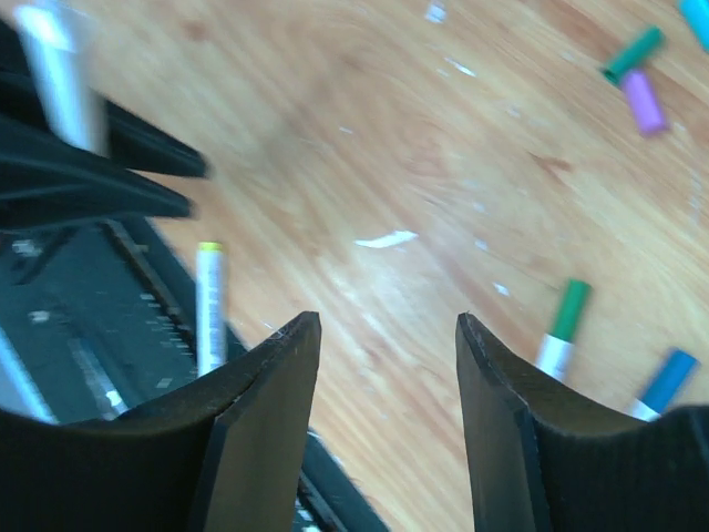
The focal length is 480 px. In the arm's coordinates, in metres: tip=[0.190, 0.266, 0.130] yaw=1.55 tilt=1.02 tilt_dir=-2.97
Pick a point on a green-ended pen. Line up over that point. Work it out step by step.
Green-ended pen: pixel (640, 49)
Going straight down, the gripper lands at: (459, 325)
Offset right in the picture ≈ 0.095 m
Offset up in the picture ≈ 0.137 m
Picture right, in the arm's axes = (cos(yaw), sin(yaw)) = (cos(1.55), sin(1.55)) = (0.021, 1.000)
Picture up, in the arm's axes = (-sin(yaw), cos(yaw)) = (-1.000, 0.021)
Move = offset right · picture right + offset up · picture up = 0.095 · (0.021, 1.000) + 0.137 · (-1.000, 0.021) = (-0.135, 0.098) m
Target = tip + move = (0.190, 0.266) + (-0.135, 0.098) = (0.055, 0.364) m
Length of the move = √((-0.135)² + 0.098²) = 0.167 m
Lined up already (within 0.02 m)? 0.167 ≥ 0.02, so no
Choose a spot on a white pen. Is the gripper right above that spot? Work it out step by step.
White pen: pixel (209, 316)
Going straight down, the gripper lands at: (459, 325)
Offset right in the picture ≈ -0.156 m
Offset up in the picture ≈ 0.005 m
Picture right, in the arm's axes = (cos(yaw), sin(yaw)) = (cos(1.55), sin(1.55)) = (0.021, 1.000)
Picture up, in the arm's axes = (-sin(yaw), cos(yaw)) = (-1.000, 0.021)
Move = offset right · picture right + offset up · picture up = -0.156 · (0.021, 1.000) + 0.005 · (-1.000, 0.021) = (-0.008, -0.156) m
Target = tip + move = (0.190, 0.266) + (-0.008, -0.156) = (0.182, 0.110) m
Length of the move = √((-0.008)² + (-0.156)²) = 0.156 m
Lined up (within 0.02 m)? 0.156 ≥ 0.02, so no
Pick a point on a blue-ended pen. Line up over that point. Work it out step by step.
Blue-ended pen: pixel (670, 379)
Going straight down, the gripper lands at: (459, 325)
Offset right in the picture ≈ 0.100 m
Offset up in the picture ≈ -0.024 m
Picture right, in the arm's axes = (cos(yaw), sin(yaw)) = (cos(1.55), sin(1.55)) = (0.021, 1.000)
Picture up, in the arm's axes = (-sin(yaw), cos(yaw)) = (-1.000, 0.021)
Move = offset right · picture right + offset up · picture up = 0.100 · (0.021, 1.000) + (-0.024) · (-1.000, 0.021) = (0.026, 0.099) m
Target = tip + move = (0.190, 0.266) + (0.026, 0.099) = (0.216, 0.365) m
Length of the move = √(0.026² + 0.099²) = 0.102 m
Lined up already (within 0.02 m)? 0.102 ≥ 0.02, so no
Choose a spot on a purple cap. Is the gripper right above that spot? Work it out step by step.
Purple cap: pixel (637, 88)
Going straight down, the gripper lands at: (459, 325)
Offset right in the picture ≈ 0.093 m
Offset up in the picture ≈ 0.117 m
Picture right, in the arm's axes = (cos(yaw), sin(yaw)) = (cos(1.55), sin(1.55)) = (0.021, 1.000)
Picture up, in the arm's axes = (-sin(yaw), cos(yaw)) = (-1.000, 0.021)
Move = offset right · picture right + offset up · picture up = 0.093 · (0.021, 1.000) + 0.117 · (-1.000, 0.021) = (-0.115, 0.095) m
Target = tip + move = (0.190, 0.266) + (-0.115, 0.095) = (0.075, 0.361) m
Length of the move = √((-0.115)² + 0.095²) = 0.149 m
Lined up (within 0.02 m)? 0.149 ≥ 0.02, so no
